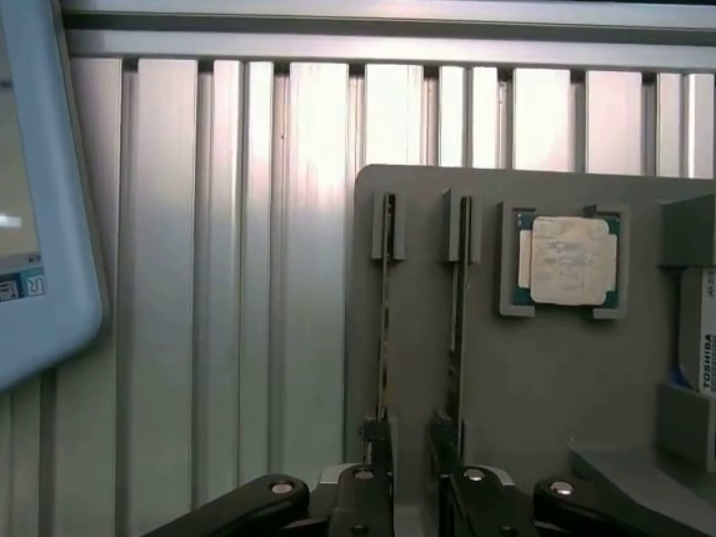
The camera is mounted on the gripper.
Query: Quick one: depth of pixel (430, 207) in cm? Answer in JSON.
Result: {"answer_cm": 25.3}
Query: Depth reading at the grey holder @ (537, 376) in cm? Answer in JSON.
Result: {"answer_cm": 25.0}
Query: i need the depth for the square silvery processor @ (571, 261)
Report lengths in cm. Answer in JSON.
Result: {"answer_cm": 23.8}
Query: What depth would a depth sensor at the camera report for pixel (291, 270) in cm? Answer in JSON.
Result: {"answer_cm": 25.9}
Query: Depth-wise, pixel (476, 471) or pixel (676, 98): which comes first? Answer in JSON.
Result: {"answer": "pixel (476, 471)"}
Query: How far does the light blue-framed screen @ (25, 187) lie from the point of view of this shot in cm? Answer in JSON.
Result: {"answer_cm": 22.8}
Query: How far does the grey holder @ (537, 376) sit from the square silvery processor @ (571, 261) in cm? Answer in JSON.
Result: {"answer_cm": 6.2}
